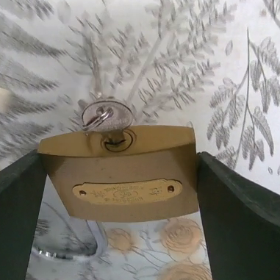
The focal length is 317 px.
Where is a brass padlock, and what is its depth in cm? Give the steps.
Position in the image: (120, 172)
Opposite edges: (52, 182), (196, 168)
Apparent size = sqrt((196 - 52)^2 + (182 - 168)^2) = 145 px
True size: about 6.4 cm
Depth = focal length * true size / apparent size = 317 * 6.4 / 145 = 14.0 cm
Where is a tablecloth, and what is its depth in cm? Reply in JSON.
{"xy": [195, 25], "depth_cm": 15.4}
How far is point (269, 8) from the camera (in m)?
0.148
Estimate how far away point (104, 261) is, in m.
0.214
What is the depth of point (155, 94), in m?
0.168
